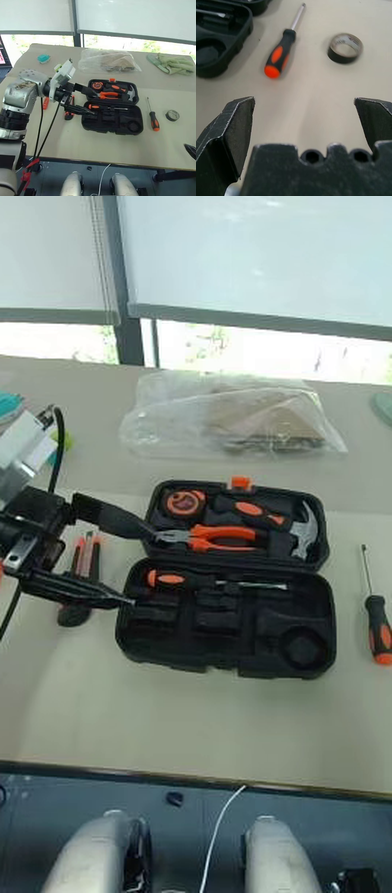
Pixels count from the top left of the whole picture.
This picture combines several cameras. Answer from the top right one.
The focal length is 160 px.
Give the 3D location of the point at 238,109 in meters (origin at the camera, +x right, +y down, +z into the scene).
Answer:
(-0.025, 0.005, 0.073)

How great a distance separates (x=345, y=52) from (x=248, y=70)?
0.490 feet

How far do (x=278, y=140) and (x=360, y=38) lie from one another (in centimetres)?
22.1

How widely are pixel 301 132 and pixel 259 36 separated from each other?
0.177 metres

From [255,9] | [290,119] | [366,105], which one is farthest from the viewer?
[255,9]

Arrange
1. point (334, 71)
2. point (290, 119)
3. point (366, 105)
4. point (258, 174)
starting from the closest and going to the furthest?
point (258, 174) → point (366, 105) → point (290, 119) → point (334, 71)

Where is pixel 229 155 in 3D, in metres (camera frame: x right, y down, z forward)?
(-0.024, 0.021, 0.061)

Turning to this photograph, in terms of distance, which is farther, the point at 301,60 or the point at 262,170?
the point at 301,60

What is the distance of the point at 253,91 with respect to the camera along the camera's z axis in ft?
0.718

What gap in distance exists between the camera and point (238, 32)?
0.258m

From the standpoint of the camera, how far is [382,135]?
74 millimetres

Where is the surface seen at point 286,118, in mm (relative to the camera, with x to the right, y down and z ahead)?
(-9, 25, 201)

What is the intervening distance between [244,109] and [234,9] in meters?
0.249

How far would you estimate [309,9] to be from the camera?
12.34 inches

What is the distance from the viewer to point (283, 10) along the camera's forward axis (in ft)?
1.014

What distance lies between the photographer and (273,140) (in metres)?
0.187

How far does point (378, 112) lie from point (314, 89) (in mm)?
149

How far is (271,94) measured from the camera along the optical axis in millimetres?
219

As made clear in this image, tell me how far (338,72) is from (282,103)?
9.7 cm

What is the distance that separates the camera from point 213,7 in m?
0.268

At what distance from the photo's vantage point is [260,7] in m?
0.282

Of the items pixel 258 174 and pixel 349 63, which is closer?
pixel 258 174

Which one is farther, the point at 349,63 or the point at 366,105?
the point at 349,63
